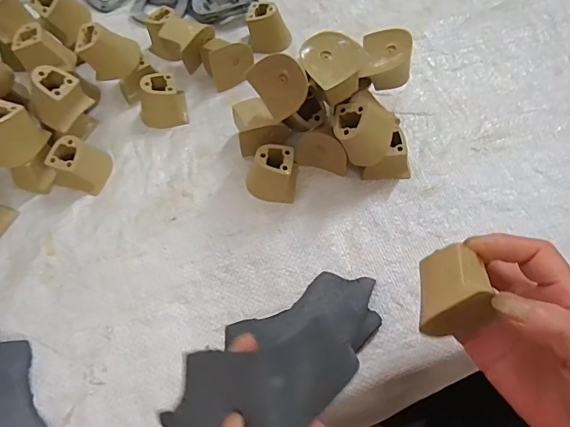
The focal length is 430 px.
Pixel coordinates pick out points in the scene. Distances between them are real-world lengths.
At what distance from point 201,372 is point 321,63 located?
23.4 cm

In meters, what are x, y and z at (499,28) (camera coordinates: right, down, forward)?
(0.231, -0.199, 0.458)

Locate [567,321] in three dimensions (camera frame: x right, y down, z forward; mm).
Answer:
(132, 51, 192)

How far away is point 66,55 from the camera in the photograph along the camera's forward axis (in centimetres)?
42.1

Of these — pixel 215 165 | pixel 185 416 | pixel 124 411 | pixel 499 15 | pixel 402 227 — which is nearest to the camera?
pixel 185 416

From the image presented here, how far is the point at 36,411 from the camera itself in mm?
308

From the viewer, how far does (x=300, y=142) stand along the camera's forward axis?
38.2 cm

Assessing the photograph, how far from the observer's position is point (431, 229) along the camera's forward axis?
0.36 metres

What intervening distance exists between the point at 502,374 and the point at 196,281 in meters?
0.23

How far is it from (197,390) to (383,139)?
0.23 meters

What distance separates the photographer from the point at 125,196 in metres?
0.39

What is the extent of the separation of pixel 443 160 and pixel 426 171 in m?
0.02

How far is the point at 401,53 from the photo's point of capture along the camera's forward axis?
0.36m

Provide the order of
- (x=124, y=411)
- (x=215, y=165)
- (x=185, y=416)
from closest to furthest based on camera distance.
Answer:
(x=185, y=416)
(x=124, y=411)
(x=215, y=165)

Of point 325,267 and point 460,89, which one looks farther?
point 460,89

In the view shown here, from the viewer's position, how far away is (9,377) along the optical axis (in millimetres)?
318

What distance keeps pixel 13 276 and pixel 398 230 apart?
1.061 ft

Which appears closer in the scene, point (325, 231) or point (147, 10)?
point (325, 231)

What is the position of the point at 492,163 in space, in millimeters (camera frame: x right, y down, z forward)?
(188, -45, 382)

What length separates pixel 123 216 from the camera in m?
0.38

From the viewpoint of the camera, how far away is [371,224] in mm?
363

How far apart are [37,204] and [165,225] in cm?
12.3

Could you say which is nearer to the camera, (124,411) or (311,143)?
(124,411)
